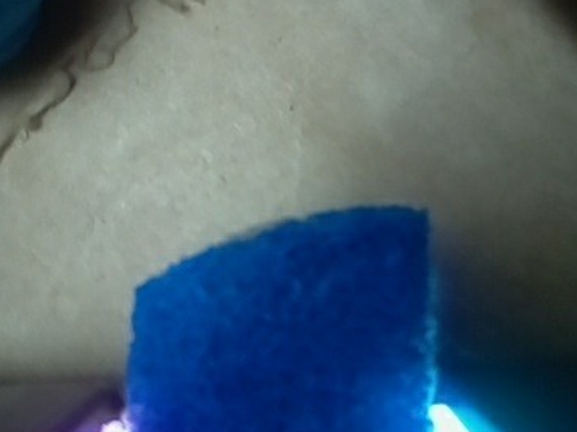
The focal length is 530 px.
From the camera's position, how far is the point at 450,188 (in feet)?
0.208

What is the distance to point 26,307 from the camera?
0.207ft

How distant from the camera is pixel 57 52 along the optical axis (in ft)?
0.211

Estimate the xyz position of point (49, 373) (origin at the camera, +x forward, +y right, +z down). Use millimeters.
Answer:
(63, -29, 19)

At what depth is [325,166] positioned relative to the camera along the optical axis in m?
0.064

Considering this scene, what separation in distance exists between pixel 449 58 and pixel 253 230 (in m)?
0.031

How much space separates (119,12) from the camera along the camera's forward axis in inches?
2.54

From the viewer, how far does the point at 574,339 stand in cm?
6.3

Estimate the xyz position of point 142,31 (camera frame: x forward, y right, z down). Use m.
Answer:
(0.064, -0.018, -0.023)

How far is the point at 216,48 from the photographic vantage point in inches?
2.53

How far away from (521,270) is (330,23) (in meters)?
0.037

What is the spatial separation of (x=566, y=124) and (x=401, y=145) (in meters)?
0.020

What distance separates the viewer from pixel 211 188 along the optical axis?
0.064 metres

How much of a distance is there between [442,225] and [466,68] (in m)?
0.019

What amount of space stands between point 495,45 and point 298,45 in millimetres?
23

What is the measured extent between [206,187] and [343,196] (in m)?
0.016

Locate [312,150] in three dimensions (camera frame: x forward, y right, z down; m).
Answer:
(0.064, 0.003, -0.008)

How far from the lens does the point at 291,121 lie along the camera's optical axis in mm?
64
